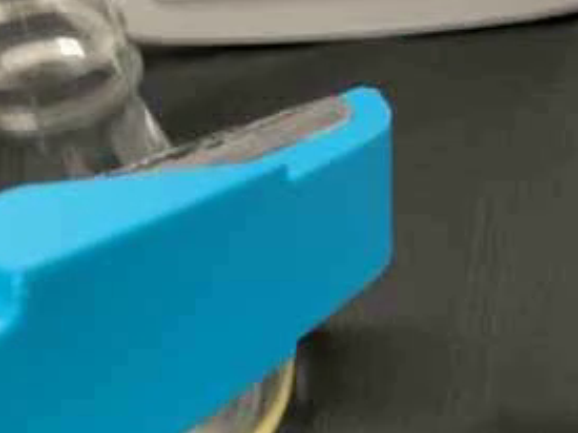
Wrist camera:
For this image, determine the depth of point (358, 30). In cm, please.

42.9 cm

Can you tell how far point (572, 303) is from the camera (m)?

0.273 m

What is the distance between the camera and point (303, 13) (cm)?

42.4 cm

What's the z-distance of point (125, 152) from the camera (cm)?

20.2 cm

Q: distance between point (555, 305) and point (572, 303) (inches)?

0.2 in

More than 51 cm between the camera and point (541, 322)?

no

